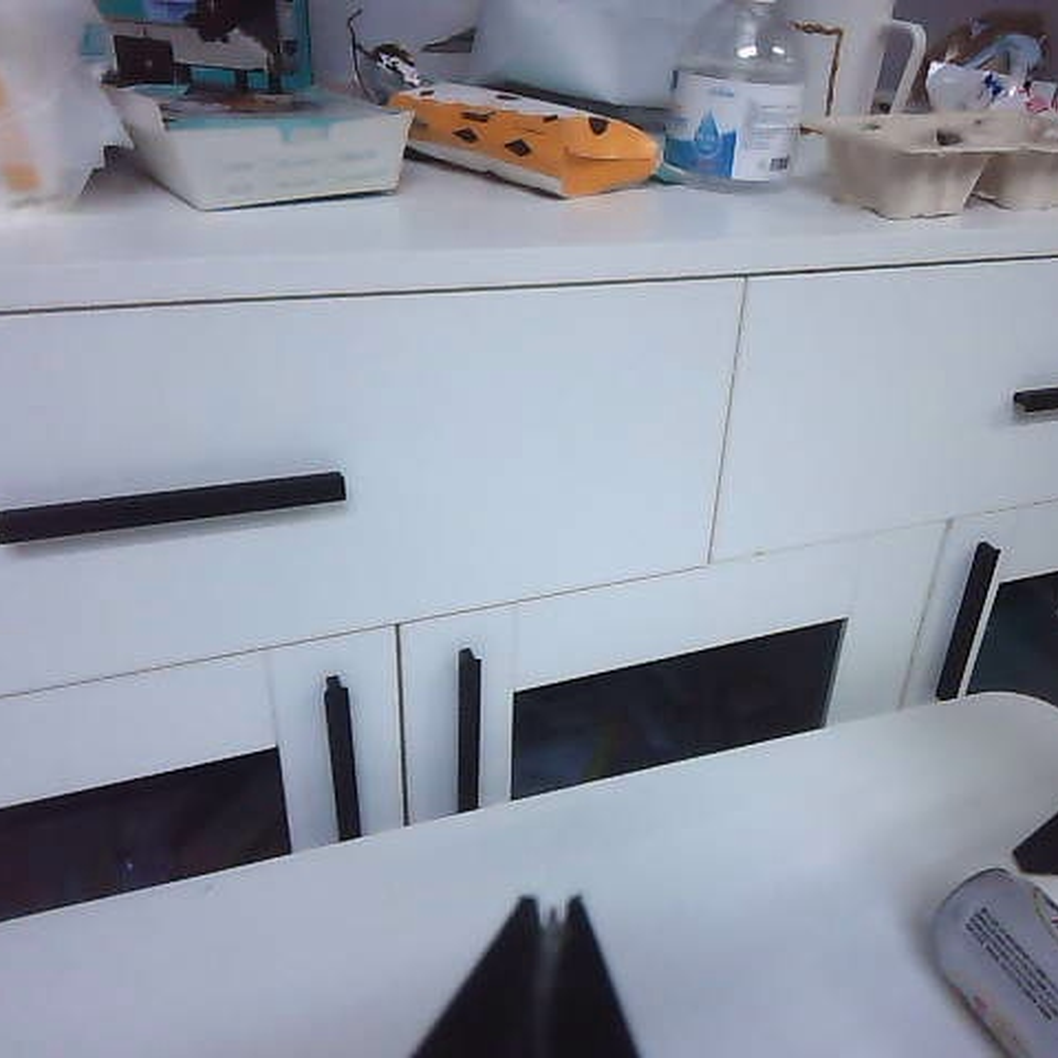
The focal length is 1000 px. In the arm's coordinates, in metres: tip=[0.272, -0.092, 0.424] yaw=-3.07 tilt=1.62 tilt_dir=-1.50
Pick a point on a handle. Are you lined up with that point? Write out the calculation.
Handle: pixel (278, 494)
Where the gripper would land, going straight down: below the image
Gap right in the image ≈ -0.168 m
Gap up in the image ≈ 0.376 m
Image right, in the arm's axes = (cos(yaw), sin(yaw)) = (cos(-3.07), sin(-3.07)) = (-0.997, -0.072)
Image up, in the arm's axes = (-sin(yaw), cos(yaw)) = (0.072, -0.997)
Move = gap right × image right + gap up × image up = -0.168 × (-0.997, -0.072) + 0.376 × (0.072, -0.997) = (0.195, -0.363) m
Goal = tip + move = (0.272, -0.092) + (0.195, -0.363) = (0.467, -0.455) m
Distance to move = √(0.195² + (-0.363)²) = 0.412 m
Lined up (within 0.02 m)? 0.412 ≥ 0.02, so no
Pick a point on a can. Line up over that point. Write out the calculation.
Can: pixel (1052, 997)
Where the gripper would land, going straight down: below the image
Gap right in the image ≈ 0.206 m
Gap up in the image ≈ 0.250 m
Image right, in the arm's axes = (cos(yaw), sin(yaw)) = (cos(-3.07), sin(-3.07)) = (-0.997, -0.072)
Image up, in the arm's axes = (-sin(yaw), cos(yaw)) = (0.072, -0.997)
Move = gap right × image right + gap up × image up = 0.206 × (-0.997, -0.072) + 0.250 × (0.072, -0.997) = (-0.187, -0.264) m
Goal = tip + move = (0.272, -0.092) + (-0.187, -0.264) = (0.085, -0.356) m
Distance to move = √((-0.187)² + (-0.264)²) = 0.324 m
Lined up before moving (within 0.02 m)? 0.324 ≥ 0.02, so no
